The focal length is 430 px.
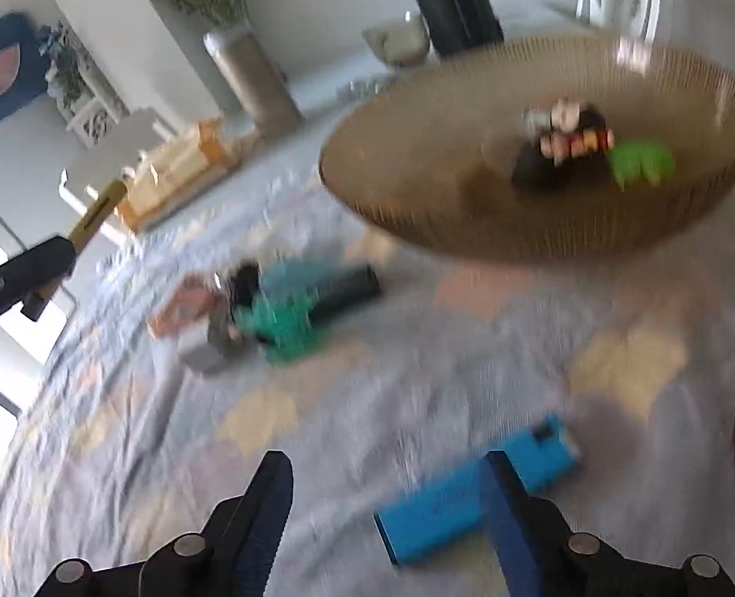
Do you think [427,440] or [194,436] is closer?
[427,440]

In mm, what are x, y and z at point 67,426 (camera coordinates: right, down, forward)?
(-284, 109, 317)

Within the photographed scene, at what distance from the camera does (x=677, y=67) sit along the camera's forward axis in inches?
7.86

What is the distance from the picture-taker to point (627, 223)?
0.132 metres

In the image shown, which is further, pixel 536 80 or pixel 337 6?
pixel 337 6

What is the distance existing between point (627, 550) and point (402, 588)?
8.4 centimetres

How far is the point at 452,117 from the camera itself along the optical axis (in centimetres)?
32.0

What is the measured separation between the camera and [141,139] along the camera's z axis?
0.853m

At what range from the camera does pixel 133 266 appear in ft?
1.630

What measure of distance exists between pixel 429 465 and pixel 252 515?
3.99 inches

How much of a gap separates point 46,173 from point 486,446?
1.350 meters

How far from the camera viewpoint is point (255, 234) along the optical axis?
38.5cm

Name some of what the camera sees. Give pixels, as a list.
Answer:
- bright blue lighter [471,495]

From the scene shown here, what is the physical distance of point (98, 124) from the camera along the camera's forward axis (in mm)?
1065

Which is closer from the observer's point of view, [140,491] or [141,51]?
[140,491]

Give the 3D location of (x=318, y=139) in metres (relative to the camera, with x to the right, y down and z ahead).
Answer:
(-0.062, -0.203, 0.514)

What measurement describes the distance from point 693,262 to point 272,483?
0.216 m

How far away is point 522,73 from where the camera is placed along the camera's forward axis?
12.04 inches
